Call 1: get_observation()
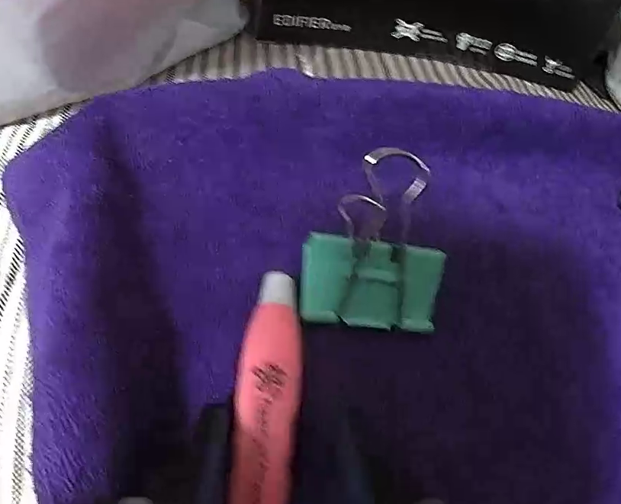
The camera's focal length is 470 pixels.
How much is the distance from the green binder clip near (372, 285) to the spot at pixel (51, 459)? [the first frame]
100 mm
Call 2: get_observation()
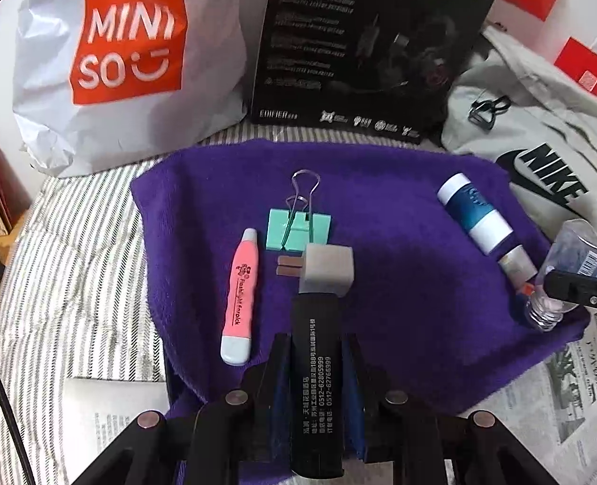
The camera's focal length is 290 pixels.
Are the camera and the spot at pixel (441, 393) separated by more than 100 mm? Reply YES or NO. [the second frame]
YES
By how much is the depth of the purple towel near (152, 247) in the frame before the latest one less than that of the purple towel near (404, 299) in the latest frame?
51 mm
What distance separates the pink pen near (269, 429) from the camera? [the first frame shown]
112 mm
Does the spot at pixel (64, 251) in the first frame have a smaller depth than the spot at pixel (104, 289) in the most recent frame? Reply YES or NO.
YES
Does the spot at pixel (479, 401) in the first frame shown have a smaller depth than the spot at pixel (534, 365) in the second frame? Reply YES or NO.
YES
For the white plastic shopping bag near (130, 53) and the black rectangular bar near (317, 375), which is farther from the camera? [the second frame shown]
the white plastic shopping bag
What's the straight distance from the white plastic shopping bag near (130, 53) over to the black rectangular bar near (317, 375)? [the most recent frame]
214 mm
